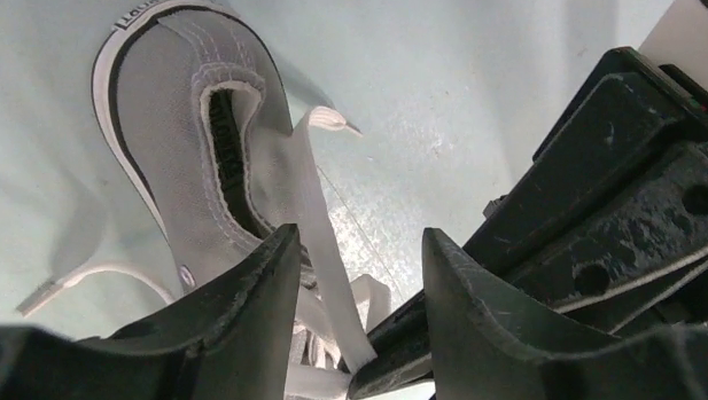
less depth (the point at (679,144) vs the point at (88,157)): The point at (679,144)
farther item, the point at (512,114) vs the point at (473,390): The point at (512,114)
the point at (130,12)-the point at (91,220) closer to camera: The point at (130,12)
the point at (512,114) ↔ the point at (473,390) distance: 29.7 centimetres
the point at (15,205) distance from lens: 17.8 centimetres
